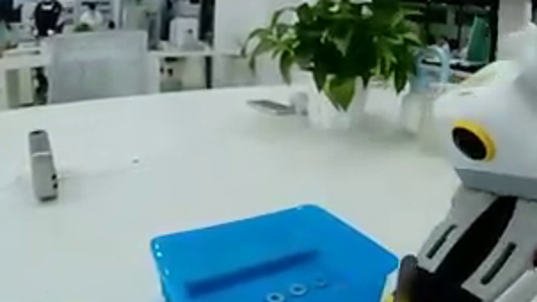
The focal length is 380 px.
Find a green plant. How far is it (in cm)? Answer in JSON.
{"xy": [340, 39], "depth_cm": 69.1}
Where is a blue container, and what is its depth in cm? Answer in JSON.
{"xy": [256, 288], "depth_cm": 31.2}
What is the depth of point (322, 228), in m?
0.352
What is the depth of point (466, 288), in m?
0.155
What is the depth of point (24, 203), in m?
0.424
